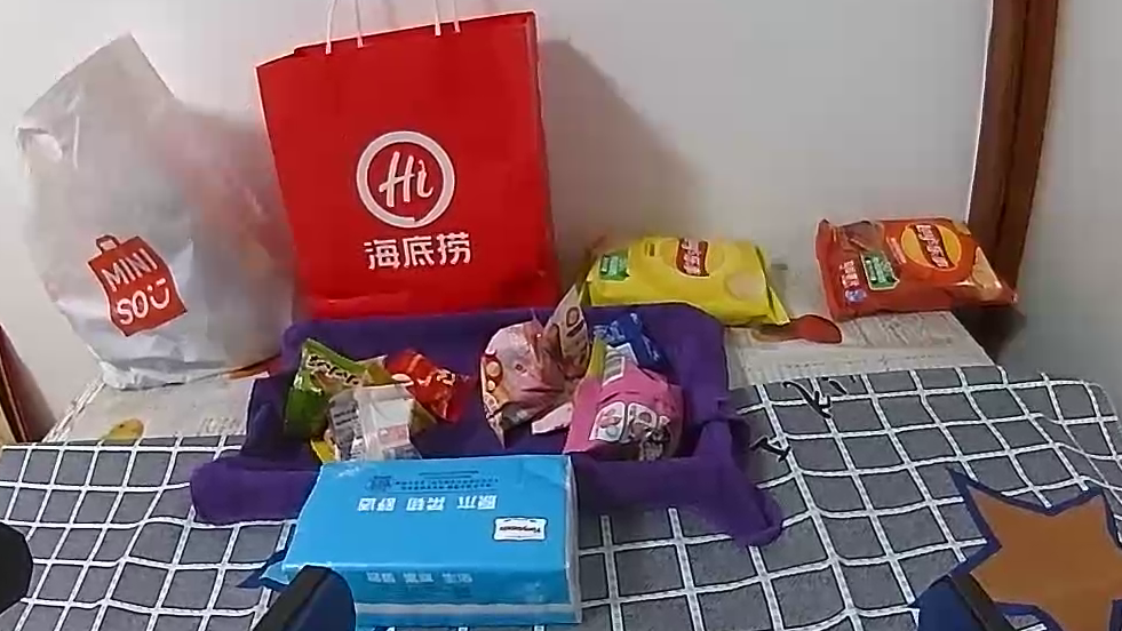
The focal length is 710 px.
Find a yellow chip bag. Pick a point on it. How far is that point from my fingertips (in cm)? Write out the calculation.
Where the fingertips would meet: pixel (644, 574), depth ≈ 12.9 cm
Yellow chip bag: pixel (722, 279), depth ≈ 63.2 cm
Ahead = object depth − fingertip depth = 63.2 − 12.9 = 50.3 cm
Right of the fingertips ≈ 7.5 cm
Down from the fingertips ≈ -12.7 cm
Distance = √(ahead² + right² + down²) = √(50.3² + 7.5² + (-12.7)²) = 52.4 cm
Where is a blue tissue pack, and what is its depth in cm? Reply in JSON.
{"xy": [436, 542], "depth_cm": 34.5}
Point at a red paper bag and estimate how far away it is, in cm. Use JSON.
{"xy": [410, 145], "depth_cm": 52.5}
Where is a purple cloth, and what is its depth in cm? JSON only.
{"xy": [264, 480], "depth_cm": 41.3}
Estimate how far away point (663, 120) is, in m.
0.65
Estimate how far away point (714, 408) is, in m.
0.46
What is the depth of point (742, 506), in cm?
41.7
